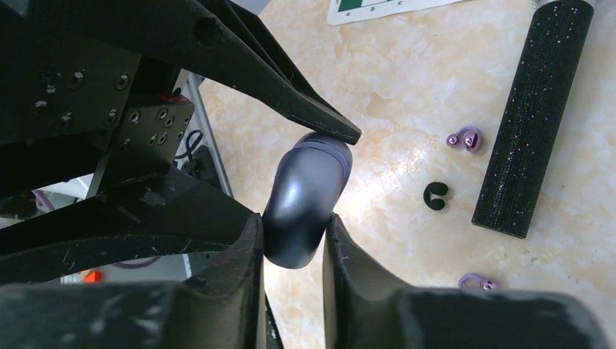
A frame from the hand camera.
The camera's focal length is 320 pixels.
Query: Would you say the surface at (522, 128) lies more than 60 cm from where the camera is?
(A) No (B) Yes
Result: A
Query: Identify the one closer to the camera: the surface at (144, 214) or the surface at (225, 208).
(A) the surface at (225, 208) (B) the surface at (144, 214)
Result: B
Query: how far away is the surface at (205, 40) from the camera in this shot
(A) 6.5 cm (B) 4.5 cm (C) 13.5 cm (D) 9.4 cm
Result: D
